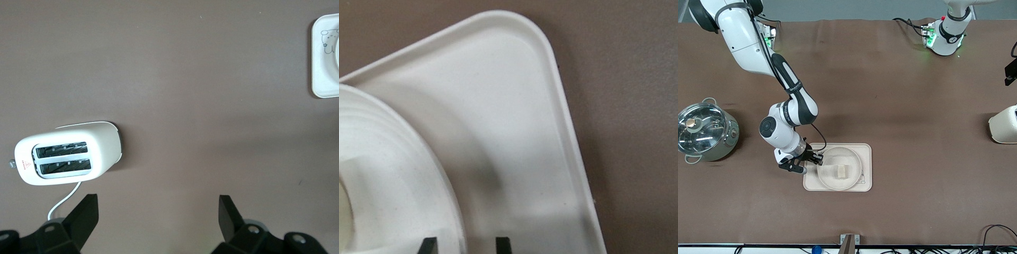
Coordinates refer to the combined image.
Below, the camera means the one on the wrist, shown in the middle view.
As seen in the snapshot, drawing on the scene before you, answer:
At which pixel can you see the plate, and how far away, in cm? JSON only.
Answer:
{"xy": [383, 189], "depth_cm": 18.7}

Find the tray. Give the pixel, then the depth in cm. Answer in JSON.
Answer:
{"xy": [546, 183], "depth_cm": 15.9}

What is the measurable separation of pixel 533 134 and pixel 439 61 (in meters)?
0.072

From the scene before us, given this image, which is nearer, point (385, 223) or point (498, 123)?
point (498, 123)

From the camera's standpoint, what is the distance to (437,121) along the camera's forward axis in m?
0.179

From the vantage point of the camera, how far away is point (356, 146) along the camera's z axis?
188mm

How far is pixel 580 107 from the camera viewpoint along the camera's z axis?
158mm

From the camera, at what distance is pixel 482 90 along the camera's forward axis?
0.170m

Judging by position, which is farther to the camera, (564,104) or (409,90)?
(409,90)

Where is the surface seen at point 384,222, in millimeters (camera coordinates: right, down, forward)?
(-82, 63, 188)

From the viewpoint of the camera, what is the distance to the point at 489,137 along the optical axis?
0.169m

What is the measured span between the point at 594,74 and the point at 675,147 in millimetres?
52

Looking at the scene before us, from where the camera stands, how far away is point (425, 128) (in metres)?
0.182

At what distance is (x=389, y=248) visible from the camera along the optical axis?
187mm

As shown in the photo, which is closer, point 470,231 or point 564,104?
point 564,104

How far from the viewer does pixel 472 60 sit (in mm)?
172

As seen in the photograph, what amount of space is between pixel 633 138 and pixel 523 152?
0.055 meters

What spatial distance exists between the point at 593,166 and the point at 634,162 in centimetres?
1.9

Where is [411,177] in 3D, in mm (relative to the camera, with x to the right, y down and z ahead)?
(-60, 31, 179)
